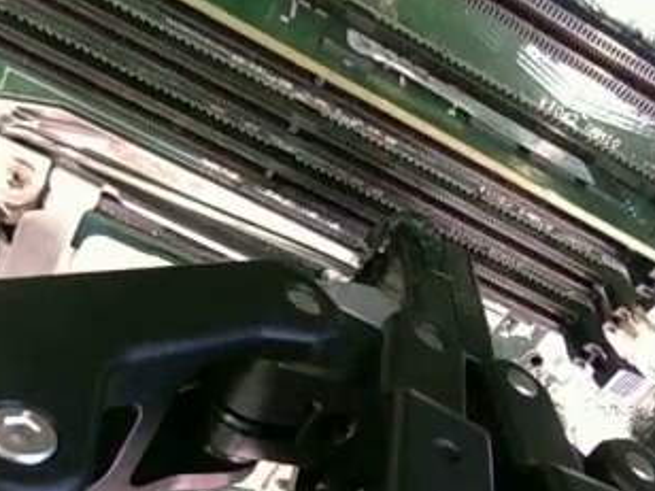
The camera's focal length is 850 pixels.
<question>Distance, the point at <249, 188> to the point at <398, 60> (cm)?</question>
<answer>4.2cm or so.</answer>
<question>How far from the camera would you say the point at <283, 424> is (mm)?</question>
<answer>The depth is 110mm.</answer>
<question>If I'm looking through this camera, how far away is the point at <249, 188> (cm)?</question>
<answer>16.5cm.</answer>
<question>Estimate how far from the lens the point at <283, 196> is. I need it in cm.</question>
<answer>That's 16.5cm.</answer>
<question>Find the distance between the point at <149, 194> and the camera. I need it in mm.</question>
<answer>166mm, roughly.</answer>
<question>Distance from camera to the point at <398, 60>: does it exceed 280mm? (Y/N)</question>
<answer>N</answer>
